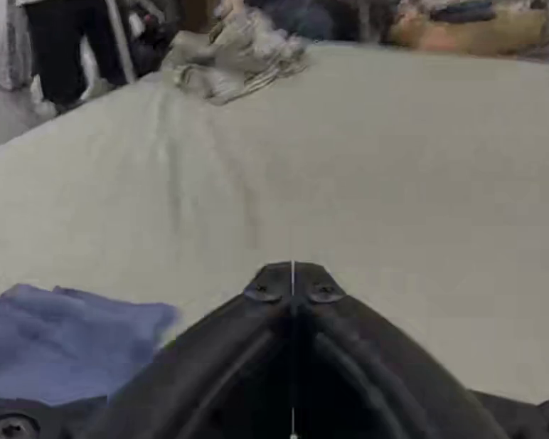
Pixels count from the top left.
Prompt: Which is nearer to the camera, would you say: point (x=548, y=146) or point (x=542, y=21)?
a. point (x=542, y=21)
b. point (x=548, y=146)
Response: b. point (x=548, y=146)

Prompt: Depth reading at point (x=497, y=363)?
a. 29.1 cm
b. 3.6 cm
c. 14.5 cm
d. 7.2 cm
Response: a. 29.1 cm

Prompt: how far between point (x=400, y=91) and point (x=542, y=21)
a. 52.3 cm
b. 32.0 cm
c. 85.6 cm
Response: c. 85.6 cm

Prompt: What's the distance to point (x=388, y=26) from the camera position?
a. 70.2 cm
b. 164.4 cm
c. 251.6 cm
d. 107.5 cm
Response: b. 164.4 cm

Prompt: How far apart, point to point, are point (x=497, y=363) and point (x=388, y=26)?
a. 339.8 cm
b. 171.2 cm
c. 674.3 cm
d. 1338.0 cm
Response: b. 171.2 cm

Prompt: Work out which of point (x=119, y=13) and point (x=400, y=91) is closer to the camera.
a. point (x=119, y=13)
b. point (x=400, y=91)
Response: b. point (x=400, y=91)

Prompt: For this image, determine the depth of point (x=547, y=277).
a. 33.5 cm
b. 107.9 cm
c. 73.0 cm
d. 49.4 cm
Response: a. 33.5 cm

